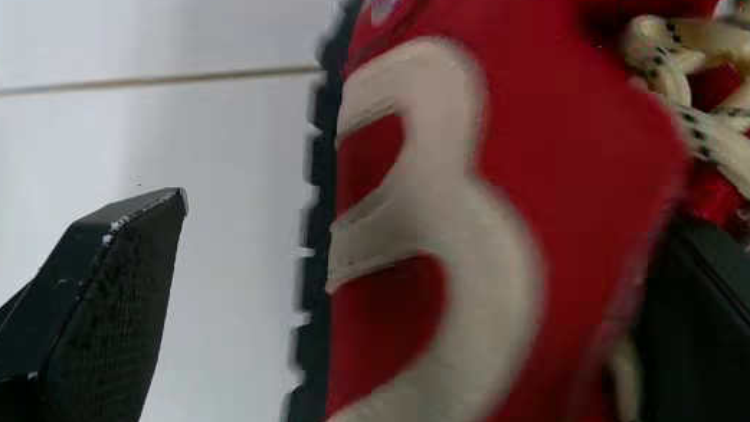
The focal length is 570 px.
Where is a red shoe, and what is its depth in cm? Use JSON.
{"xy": [513, 176], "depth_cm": 8.5}
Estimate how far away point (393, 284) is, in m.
0.09
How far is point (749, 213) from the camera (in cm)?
8.1
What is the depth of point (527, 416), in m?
0.07
